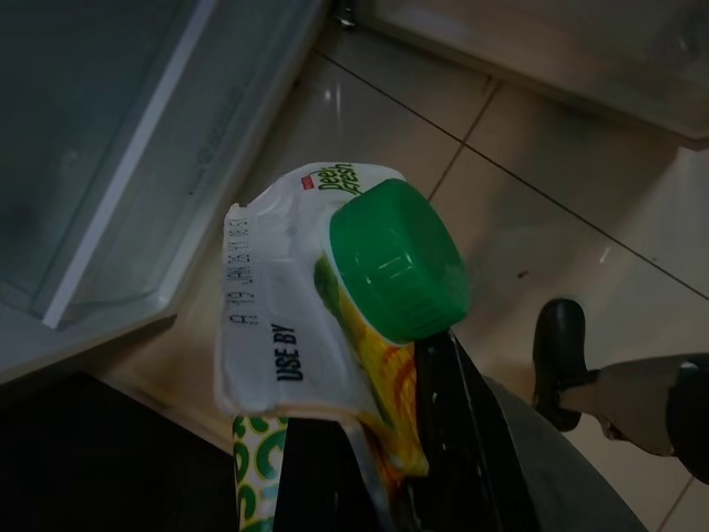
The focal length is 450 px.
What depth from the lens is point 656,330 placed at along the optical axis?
682 mm

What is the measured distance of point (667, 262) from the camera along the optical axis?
675mm

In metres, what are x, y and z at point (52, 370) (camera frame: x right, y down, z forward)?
(-0.250, 0.086, 0.367)

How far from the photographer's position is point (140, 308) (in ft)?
1.748

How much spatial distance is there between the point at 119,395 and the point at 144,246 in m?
0.295

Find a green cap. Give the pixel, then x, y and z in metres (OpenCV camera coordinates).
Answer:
[397,262], at (0.006, 0.000, 0.069)

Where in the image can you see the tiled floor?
(521, 222)

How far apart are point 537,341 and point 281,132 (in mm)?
497

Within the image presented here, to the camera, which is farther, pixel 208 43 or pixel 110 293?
pixel 110 293

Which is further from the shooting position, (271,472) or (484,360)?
(484,360)

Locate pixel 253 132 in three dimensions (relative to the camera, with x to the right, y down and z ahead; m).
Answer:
(-0.140, -0.174, 0.596)

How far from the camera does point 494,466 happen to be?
0.207 feet

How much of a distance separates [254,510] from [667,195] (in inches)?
30.57

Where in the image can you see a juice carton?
(316, 333)

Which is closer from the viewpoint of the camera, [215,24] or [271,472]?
[271,472]

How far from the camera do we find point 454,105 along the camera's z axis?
68.4 centimetres

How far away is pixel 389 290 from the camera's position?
70mm

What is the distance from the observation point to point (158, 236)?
54.6 centimetres

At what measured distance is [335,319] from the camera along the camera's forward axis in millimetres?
73

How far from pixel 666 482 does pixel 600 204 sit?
0.439 meters
